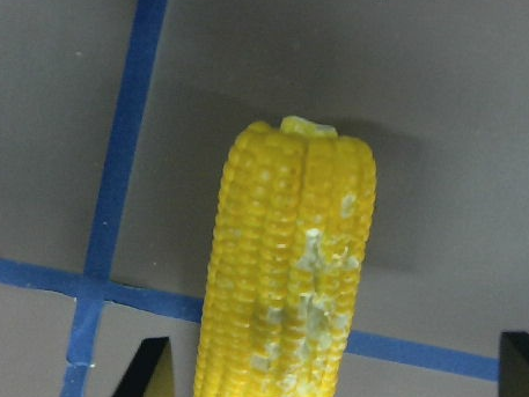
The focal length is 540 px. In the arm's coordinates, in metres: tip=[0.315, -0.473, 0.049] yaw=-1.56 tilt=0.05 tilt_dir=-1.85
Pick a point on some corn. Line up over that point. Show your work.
Corn: at (295, 206)
Spot straight below the gripper: (328, 333)
Offset right in the image ~ -0.010 m
Offset up in the image ~ 0.042 m
Image right, in the arm's axes = (cos(yaw), sin(yaw)) = (cos(-1.56), sin(-1.56)) = (0.011, -1.000)
Image up, in the arm's axes = (-sin(yaw), cos(yaw)) = (1.000, 0.011)
Move = offset right * image right + offset up * image up = -0.010 * (0.011, -1.000) + 0.042 * (1.000, 0.011) = (0.042, 0.010) m
Goal = tip + move = (0.315, -0.473) + (0.042, 0.010) = (0.357, -0.463) m
Length of the move = sqrt(0.042**2 + 0.010**2) = 0.043 m
Lined up before moving (within 0.02 m)? 0.043 >= 0.02, so no
